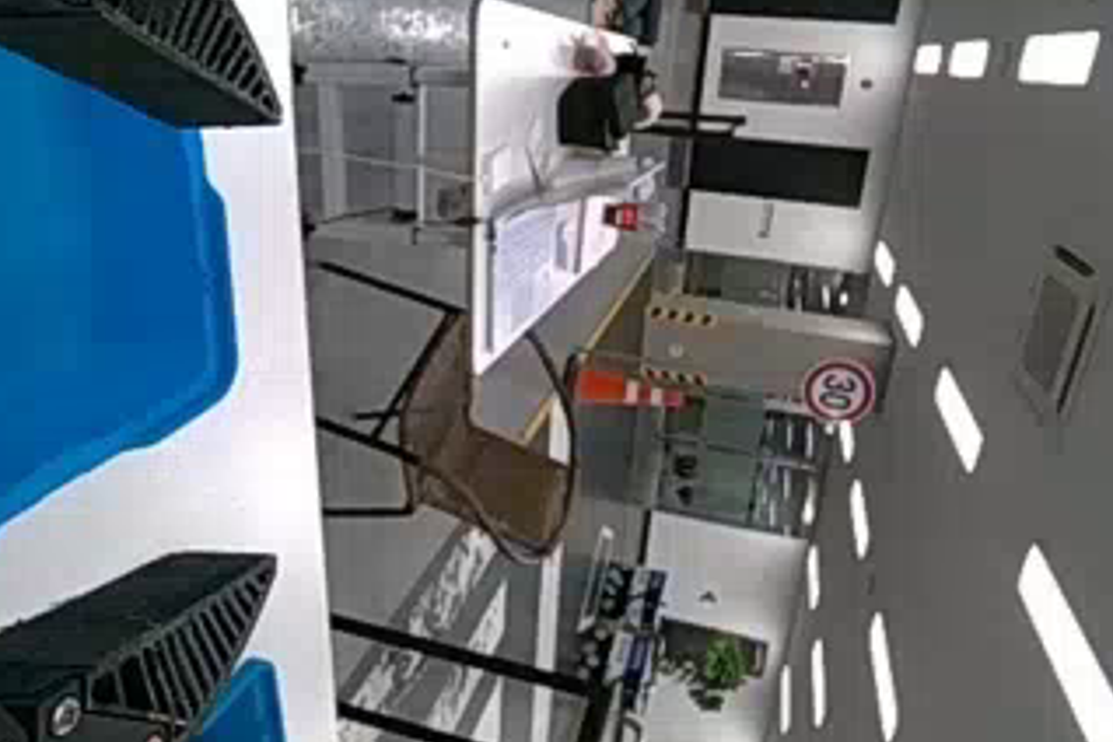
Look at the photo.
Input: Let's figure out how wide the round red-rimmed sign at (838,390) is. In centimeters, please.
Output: Maybe 45.8 cm.
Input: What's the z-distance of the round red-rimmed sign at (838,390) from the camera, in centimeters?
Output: Maybe 488.1 cm.
